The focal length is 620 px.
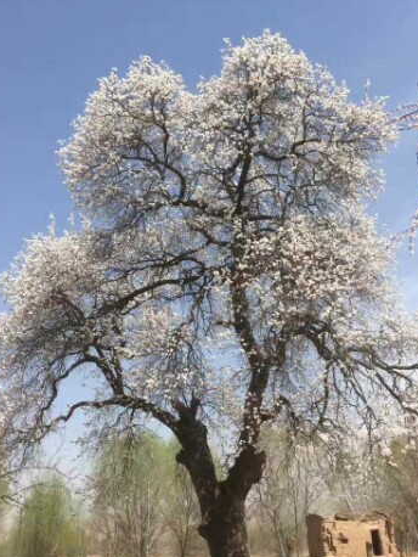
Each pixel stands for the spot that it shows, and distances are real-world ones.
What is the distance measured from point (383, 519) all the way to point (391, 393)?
19711 millimetres

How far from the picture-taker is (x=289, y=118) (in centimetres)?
1543

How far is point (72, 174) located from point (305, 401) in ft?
26.6

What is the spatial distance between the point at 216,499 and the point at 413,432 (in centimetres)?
479

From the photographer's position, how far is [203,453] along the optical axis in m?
14.9

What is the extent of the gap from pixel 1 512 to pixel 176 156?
26.5 m

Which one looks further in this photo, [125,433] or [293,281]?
[125,433]

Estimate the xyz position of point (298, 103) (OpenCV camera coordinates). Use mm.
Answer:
(2190, -4270, 15212)

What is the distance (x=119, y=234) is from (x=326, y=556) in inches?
718

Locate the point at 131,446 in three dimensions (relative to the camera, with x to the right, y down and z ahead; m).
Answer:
(-2.02, 4.41, 16.12)

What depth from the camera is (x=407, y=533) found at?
155 ft

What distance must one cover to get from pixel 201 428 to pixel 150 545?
30618 millimetres

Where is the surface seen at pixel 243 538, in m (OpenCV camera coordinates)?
(0.81, 6.10, 14.35)

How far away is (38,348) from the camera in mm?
14911

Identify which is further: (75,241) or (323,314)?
(75,241)

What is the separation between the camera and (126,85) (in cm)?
1564

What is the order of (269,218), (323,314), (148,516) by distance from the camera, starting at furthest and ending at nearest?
(148,516) > (269,218) > (323,314)

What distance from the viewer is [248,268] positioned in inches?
557

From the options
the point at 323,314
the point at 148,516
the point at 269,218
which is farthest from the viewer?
the point at 148,516

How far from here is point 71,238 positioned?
16462 millimetres

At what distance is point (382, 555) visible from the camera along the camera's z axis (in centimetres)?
2894

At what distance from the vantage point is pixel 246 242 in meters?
14.6

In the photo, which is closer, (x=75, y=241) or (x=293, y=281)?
(x=293, y=281)
